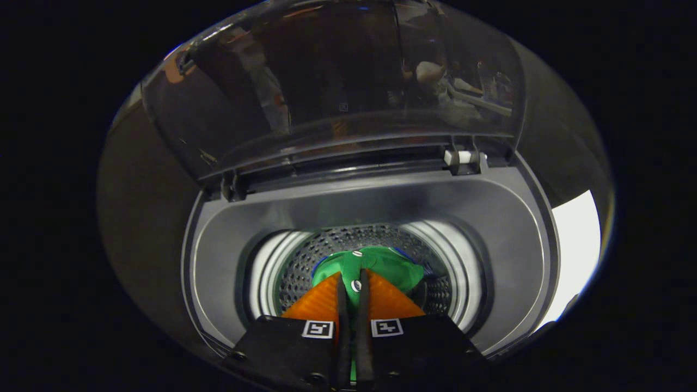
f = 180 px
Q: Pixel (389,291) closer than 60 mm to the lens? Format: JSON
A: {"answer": false}
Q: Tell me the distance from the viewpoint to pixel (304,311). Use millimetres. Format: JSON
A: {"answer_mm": 83}
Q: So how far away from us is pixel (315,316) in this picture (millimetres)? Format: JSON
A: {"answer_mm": 79}
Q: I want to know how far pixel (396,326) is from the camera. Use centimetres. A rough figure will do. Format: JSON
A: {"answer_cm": 6}
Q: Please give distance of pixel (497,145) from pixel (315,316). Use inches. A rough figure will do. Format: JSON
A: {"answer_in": 8}
